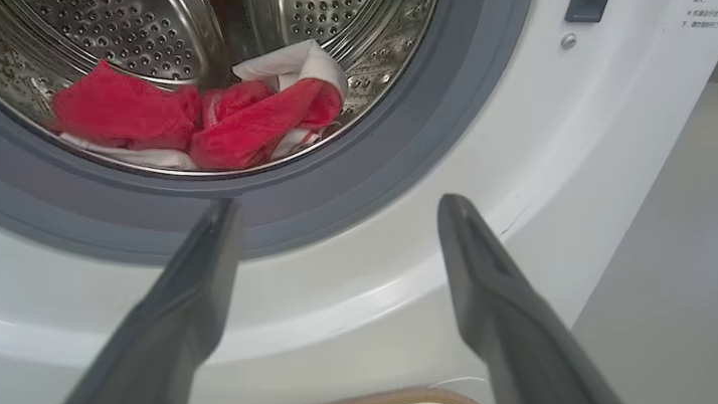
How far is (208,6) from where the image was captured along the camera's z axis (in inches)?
20.13

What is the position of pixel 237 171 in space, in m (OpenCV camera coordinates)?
(-0.088, -0.022, 0.353)

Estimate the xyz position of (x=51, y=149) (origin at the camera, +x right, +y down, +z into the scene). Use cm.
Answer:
(-19.0, -3.2, 29.4)

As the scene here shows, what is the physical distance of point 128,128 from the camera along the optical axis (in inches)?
12.35

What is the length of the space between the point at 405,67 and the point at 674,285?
2.117ft

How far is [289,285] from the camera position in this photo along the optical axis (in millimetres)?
351

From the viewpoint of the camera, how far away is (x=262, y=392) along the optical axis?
40.3 cm

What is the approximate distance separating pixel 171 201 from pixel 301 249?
3.54 inches

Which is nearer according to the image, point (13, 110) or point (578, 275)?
point (13, 110)

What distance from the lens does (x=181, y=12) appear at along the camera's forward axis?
511mm

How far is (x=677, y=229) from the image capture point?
2.755ft

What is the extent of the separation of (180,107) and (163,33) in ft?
0.781

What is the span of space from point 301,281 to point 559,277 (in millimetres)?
200

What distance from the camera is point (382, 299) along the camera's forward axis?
1.224 feet

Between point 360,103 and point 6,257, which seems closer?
point 6,257

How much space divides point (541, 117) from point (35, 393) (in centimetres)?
37.2

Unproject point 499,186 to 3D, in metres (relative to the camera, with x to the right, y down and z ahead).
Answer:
(0.092, -0.011, 0.336)

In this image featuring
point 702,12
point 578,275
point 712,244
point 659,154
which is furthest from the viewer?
point 712,244

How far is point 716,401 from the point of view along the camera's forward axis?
2.050 ft

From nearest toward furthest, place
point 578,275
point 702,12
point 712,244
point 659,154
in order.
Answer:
point 702,12, point 659,154, point 578,275, point 712,244

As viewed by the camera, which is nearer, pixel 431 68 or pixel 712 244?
pixel 431 68

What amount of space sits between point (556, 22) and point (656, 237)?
2.254 ft

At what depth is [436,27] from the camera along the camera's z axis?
278 mm
